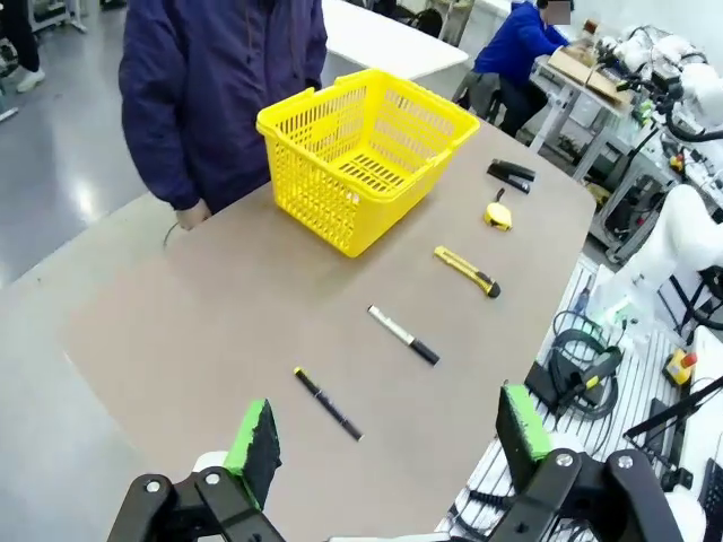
[request] Where along the depth axis is the basket at (366, 150), counting from the camera? Roughly is fine. Tell me briefly.
[reply] Its depth is about 88 centimeters.
[request] At what distance from the camera does the spot at pixel (163, 386) appear? Roughly is fine. Tell me briefly.
[reply] Looks like 50 centimeters.
[request] Check the photo: how much farther is the spot at pixel (99, 134) than the knife at (467, 269)? Roughly is fine. Tell me briefly.
[reply] By about 131 centimeters.
[request] If I'm looking through this camera, how far away is the spot at pixel (105, 68)? Roughly is fine. Tell me briefly.
[reply] It's 252 centimeters away.
[request] What's the camera depth reading for the spot at pixel (459, 195)? Roughly is fine. Tell me briefly.
[reply] 88 centimeters or so.
[request] Please estimate how far the basket at (366, 150) lies from the knife at (467, 269). Roughly is fine. Tell me briefly.
[reply] ~35 centimeters
[request] What's the straight distance from the spot at pixel (99, 134) over to the spot at pixel (105, 68)? Roughly is fine. Tell me briefly.
[reply] Roughly 102 centimeters.
